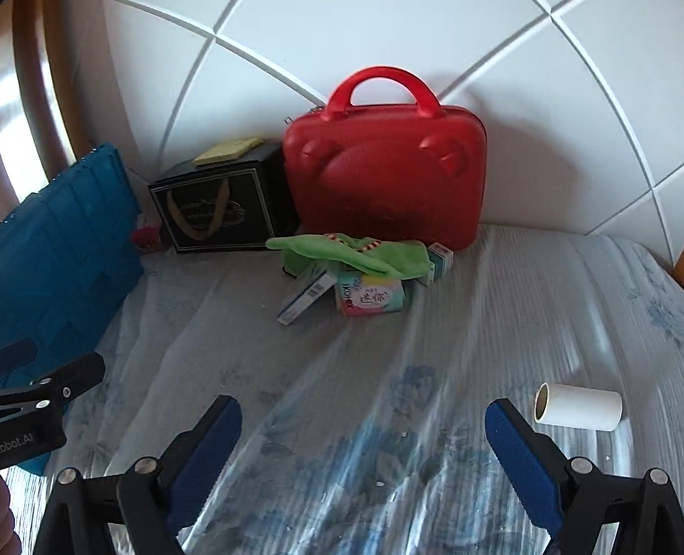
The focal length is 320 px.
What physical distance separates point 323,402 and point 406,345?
0.121m

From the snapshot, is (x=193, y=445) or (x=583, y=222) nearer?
(x=193, y=445)

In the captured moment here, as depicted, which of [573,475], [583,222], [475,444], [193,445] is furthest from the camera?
[583,222]

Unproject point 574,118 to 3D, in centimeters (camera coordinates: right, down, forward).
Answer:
(39.7, -29.7, 39.1)

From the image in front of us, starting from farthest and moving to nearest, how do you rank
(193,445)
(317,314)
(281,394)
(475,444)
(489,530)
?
(317,314) → (281,394) → (475,444) → (489,530) → (193,445)

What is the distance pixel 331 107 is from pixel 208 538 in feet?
1.745

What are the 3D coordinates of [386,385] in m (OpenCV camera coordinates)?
(0.049, 0.120, 0.334)

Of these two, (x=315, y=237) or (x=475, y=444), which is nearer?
(x=475, y=444)

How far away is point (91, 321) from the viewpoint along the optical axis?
1.392 ft

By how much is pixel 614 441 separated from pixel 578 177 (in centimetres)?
47.0

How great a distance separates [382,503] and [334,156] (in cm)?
40.8

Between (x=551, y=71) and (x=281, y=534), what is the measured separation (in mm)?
730

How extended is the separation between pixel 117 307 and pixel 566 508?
2.274 feet

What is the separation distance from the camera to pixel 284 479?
0.867ft

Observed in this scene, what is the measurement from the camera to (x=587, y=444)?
0.224 metres

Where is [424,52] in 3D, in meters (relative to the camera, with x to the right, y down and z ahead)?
(0.125, -0.372, 0.405)

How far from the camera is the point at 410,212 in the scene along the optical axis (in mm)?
427

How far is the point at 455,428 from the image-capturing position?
27.9 centimetres

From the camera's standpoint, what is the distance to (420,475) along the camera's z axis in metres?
0.249

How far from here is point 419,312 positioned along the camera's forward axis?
409 mm

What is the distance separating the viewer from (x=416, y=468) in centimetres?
25.5

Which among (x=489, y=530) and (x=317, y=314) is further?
(x=317, y=314)

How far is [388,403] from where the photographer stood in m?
0.317
